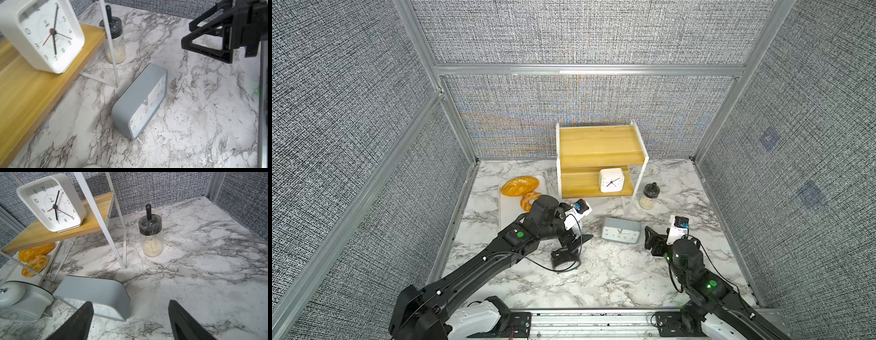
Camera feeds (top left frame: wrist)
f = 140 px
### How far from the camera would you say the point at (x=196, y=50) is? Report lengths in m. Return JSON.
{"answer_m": 0.227}

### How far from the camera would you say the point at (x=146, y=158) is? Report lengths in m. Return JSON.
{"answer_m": 0.278}

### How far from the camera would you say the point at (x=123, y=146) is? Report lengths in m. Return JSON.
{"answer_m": 0.293}

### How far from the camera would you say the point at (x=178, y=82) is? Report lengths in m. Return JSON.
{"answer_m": 0.393}

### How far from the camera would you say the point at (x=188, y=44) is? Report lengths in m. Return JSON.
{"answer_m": 0.229}

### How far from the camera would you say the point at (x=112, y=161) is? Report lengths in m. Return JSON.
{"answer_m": 0.275}

